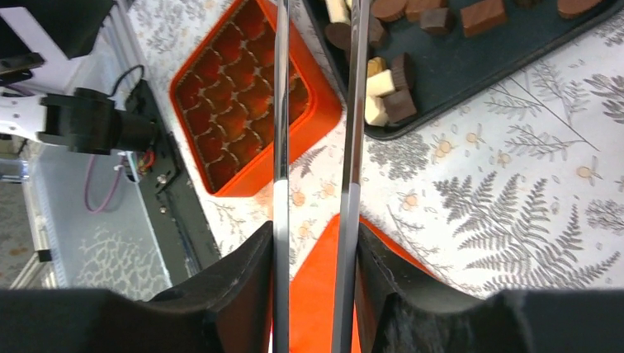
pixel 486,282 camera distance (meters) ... 0.305
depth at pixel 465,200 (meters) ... 0.318
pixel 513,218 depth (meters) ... 0.296
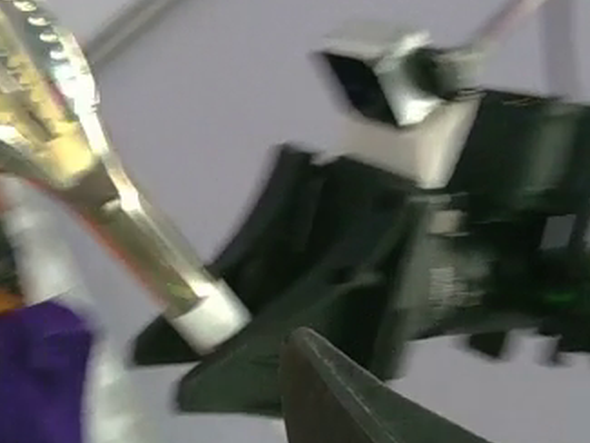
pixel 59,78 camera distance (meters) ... 0.222
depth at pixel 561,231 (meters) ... 0.387
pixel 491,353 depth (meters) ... 0.428
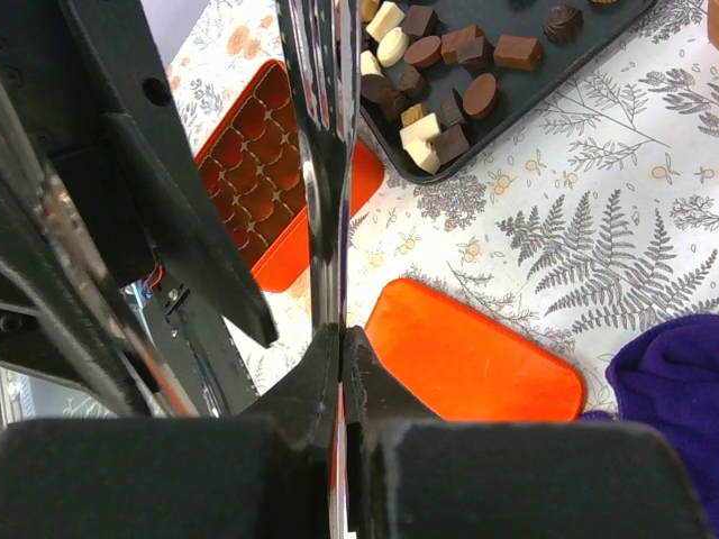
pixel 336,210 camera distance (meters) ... 0.123
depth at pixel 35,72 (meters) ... 0.142
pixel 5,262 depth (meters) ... 0.108
